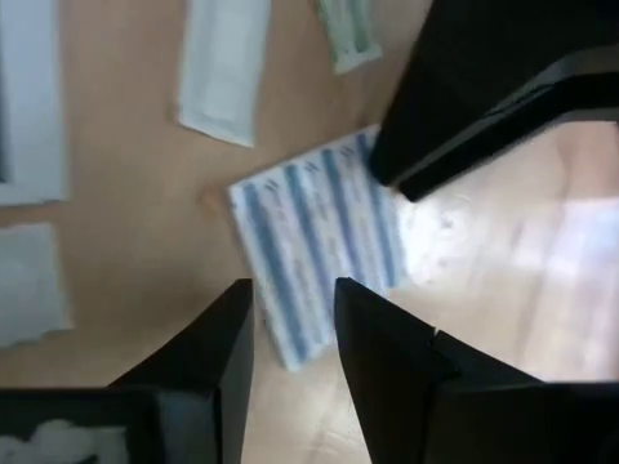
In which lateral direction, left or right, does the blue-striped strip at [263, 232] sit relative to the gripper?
Left
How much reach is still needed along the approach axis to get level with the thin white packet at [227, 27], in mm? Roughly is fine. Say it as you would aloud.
Twenty-four millimetres
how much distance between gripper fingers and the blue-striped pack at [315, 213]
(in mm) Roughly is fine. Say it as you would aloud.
Thirty-two millimetres
